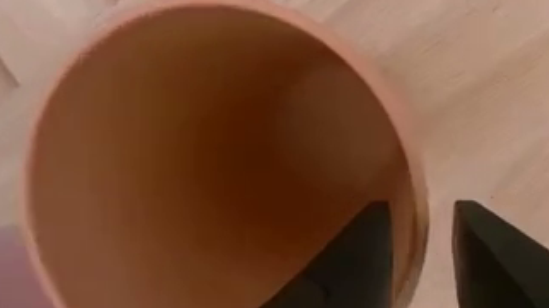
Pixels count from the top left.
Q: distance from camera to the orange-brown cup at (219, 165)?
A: Roughly 181 mm.
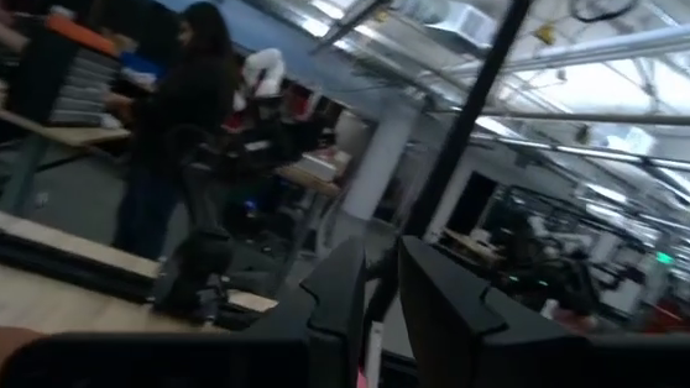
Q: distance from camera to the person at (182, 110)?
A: Roughly 1739 mm.
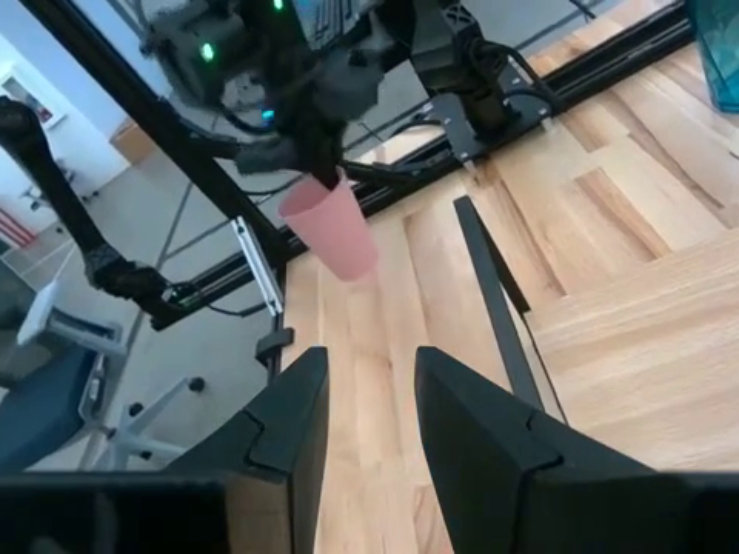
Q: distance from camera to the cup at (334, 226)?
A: Roughly 564 mm.
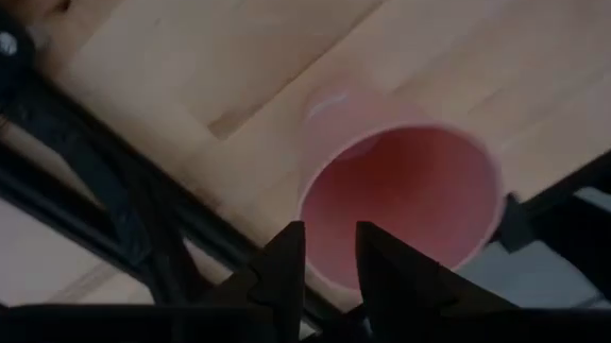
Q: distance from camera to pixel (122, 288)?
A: Roughly 284 mm.
